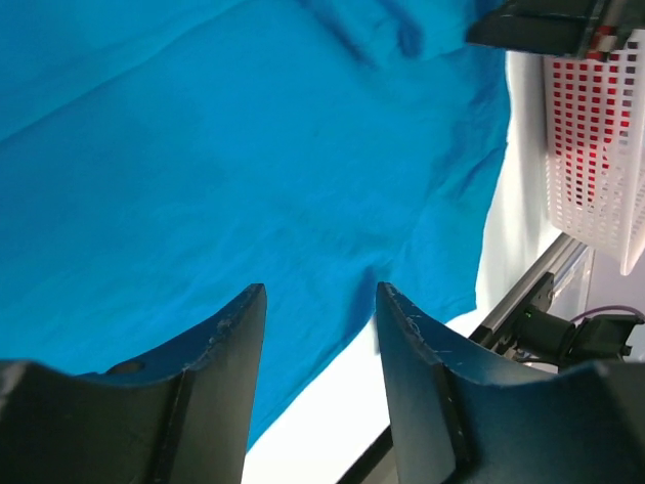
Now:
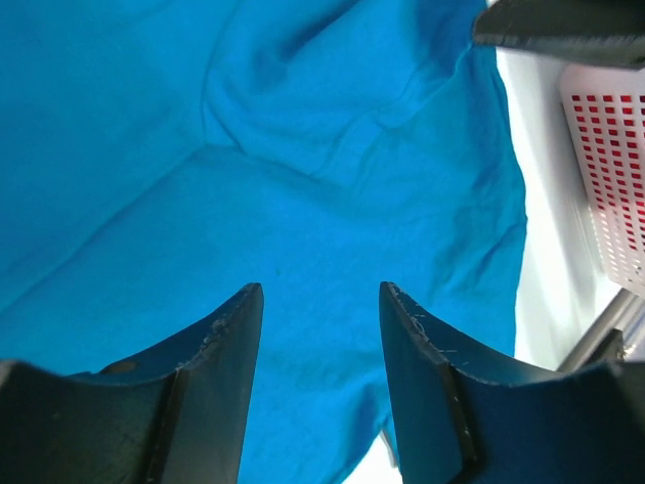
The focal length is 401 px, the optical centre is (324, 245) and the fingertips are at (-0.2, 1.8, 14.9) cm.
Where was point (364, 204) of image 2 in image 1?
[389, 91]
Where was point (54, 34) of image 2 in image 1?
out of view
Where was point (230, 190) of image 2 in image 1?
[289, 41]
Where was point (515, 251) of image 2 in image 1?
[493, 173]
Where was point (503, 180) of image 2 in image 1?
[497, 100]
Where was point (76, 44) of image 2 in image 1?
out of view
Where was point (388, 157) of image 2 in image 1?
[414, 53]
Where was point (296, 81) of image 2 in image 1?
out of view
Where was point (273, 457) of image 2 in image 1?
[288, 317]
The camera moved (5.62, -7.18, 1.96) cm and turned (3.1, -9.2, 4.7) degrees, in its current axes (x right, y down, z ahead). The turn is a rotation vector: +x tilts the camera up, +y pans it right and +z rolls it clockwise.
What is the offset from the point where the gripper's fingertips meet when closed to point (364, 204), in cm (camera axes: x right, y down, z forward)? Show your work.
Same point in image 1: (389, 91)
Lens distortion: small
With the camera's turn undone = (389, 91) rotated by (-3.1, 9.2, -4.7) degrees = (443, 103)
Shift in y = 103 - 204 = -101 px
Pixels from centre = 103 - 245 = -142 px
Depth = (focal length * move down - pixels from centre * move ahead) / shift = (401 * (-7.18) - (-142) * 1.96) / (-101) = (-2879.18 - (-278.32)) / (-101) = -2600.86 / (-101) = 25.8 cm
Right of the camera = (x - centre x) * depth / focal length = (364 - 324) * 25.8 / 401 = 2.6 cm
Down from the camera = (y - centre y) * depth / focal length = (204 - 245) * 25.8 / 401 = -2.6 cm
From the fingertips = (right, down, depth) - fingertips = (2.6, -2.6, 25.8) - (-0.2, 1.8, 14.9) = (2.8, -4.4, 10.9) cm
Between the fingers? no
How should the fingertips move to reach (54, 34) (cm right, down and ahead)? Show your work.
Same point in image 1: out of view, so can't triangulate
Depth ~ 15.4 cm
Right of the camera ~ -10.5 cm
Down from the camera ~ -8.2 cm
From the fingertips = (right, down, depth) - fingertips = (-10.5, -8.2, 15.4) - (-0.2, 1.8, 14.9) = (-10.3, -10.0, 0.5) cm
Between the fingers? no
